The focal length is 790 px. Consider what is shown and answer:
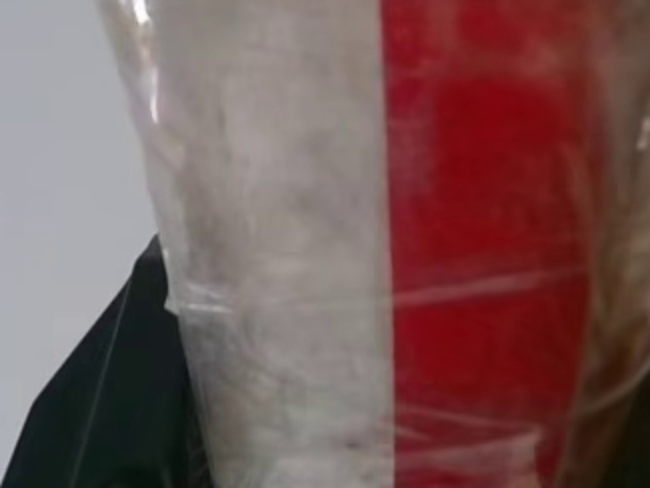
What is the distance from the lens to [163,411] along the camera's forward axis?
0.063 m

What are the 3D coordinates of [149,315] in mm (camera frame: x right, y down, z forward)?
(-15, 6, 70)

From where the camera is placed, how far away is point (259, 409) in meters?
0.065

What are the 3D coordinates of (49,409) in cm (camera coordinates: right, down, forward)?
(-2.2, 1.3, 6.5)

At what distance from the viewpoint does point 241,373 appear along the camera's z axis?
0.064 metres

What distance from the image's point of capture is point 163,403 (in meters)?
0.064

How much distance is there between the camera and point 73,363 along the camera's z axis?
0.067 metres

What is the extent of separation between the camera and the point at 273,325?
6.2cm

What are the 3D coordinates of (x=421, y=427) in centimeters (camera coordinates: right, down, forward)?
(0.7, 1.4, 6.3)

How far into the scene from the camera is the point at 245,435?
67 mm

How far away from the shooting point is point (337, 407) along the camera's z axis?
0.209ft

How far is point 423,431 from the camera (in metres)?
0.063
